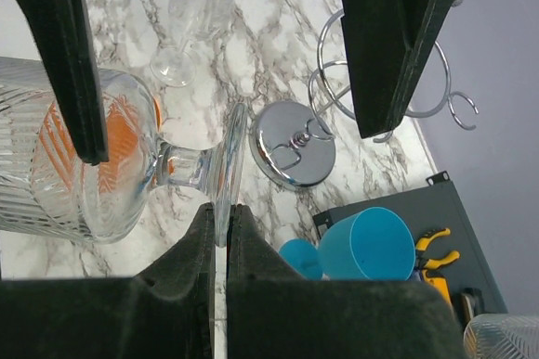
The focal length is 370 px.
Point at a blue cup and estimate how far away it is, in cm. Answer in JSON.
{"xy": [368, 246], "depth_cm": 42.6}
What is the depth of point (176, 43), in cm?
55.7
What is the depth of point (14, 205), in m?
0.116
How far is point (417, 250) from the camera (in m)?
0.536
